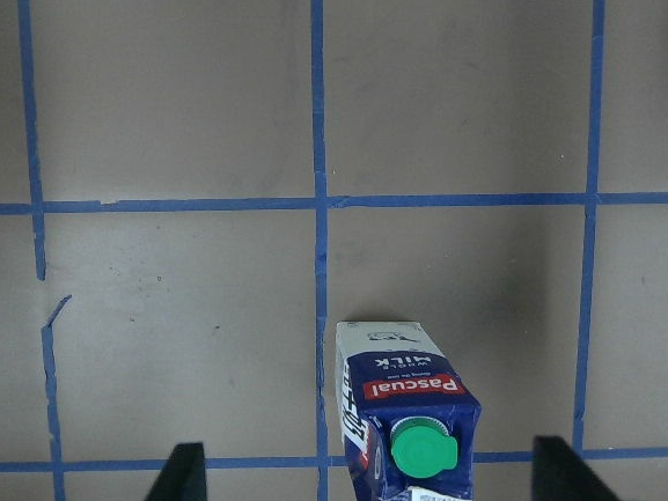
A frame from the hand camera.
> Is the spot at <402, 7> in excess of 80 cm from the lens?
No.
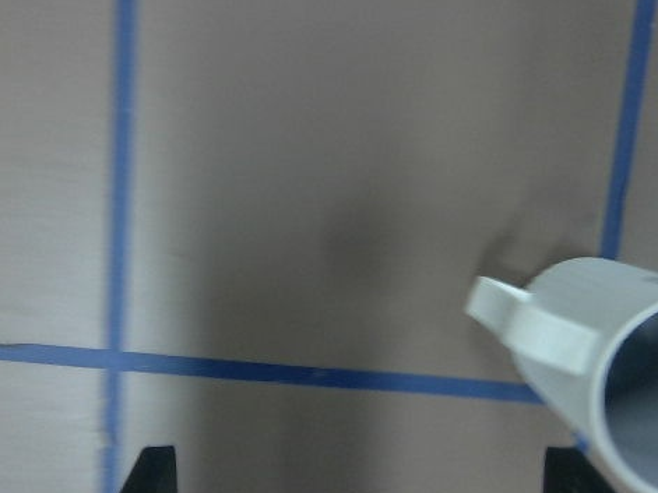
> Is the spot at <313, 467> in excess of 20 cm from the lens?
Yes.
